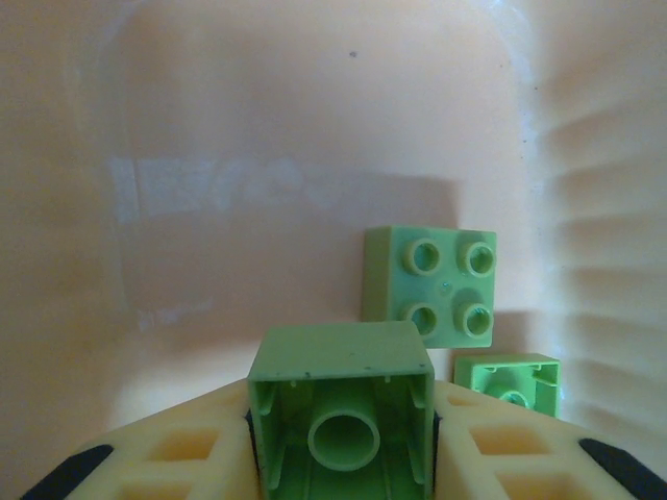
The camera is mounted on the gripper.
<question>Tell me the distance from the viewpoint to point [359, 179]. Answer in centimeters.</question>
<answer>The depth is 12.0 cm.</answer>
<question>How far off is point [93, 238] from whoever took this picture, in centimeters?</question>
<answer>Around 9.6 cm.</answer>
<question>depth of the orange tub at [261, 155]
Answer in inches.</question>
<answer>Approximately 4.5 in.</answer>
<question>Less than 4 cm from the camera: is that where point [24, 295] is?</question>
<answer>nope</answer>
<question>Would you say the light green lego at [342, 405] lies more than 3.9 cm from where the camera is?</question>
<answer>yep</answer>
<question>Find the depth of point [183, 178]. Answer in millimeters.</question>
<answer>It's 108 mm away.</answer>
